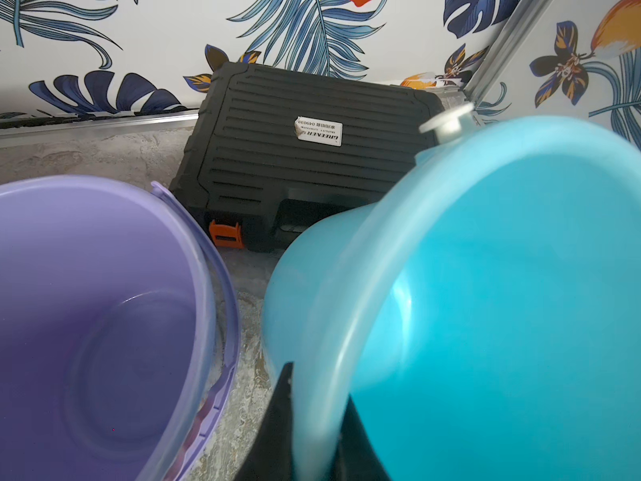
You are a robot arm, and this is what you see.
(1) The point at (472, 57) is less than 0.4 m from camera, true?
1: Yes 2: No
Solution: 2: No
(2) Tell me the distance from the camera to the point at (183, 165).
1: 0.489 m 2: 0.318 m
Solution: 2: 0.318 m
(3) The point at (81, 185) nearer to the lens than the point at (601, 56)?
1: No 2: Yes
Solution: 2: Yes
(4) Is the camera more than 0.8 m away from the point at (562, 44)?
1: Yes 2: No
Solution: 2: No
